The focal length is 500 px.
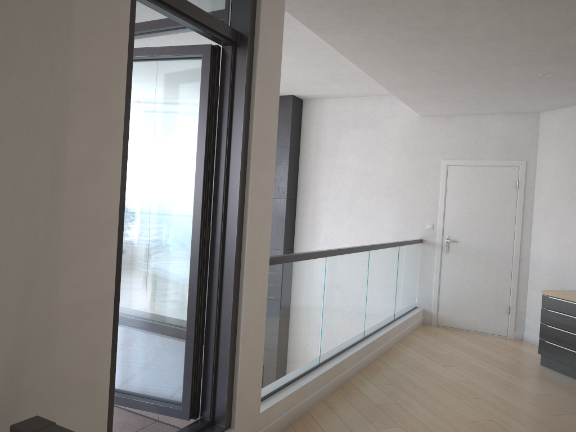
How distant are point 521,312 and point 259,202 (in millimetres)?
4495

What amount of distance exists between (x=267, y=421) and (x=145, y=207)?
1.46 m

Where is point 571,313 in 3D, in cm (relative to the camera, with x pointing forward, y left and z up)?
(459, -261, -89)

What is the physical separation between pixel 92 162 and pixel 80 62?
34cm

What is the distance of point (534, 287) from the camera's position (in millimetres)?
5804

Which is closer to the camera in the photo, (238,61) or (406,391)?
(238,61)

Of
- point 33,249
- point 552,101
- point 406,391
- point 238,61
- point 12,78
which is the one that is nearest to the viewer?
point 12,78

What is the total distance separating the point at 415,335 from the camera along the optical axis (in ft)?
19.2

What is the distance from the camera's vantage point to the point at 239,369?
269cm

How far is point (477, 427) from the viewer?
3380 millimetres

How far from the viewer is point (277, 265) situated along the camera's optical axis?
10.4 ft

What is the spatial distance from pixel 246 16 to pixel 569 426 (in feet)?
11.3

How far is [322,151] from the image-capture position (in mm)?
7196

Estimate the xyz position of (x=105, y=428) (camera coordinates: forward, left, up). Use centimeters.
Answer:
(189, 69, -81)

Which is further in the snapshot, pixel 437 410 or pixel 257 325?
pixel 437 410

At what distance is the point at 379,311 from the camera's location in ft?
16.8

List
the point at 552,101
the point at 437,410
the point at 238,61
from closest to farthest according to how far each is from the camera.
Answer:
the point at 238,61 < the point at 437,410 < the point at 552,101

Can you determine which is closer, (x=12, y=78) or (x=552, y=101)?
(x=12, y=78)

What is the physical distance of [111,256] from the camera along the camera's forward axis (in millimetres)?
1866

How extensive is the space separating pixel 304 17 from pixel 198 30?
1149mm

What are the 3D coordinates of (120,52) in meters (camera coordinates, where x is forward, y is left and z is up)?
(1.84, 0.62, 0.60)

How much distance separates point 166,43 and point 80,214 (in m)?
1.68

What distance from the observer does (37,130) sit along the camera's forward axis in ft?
3.93
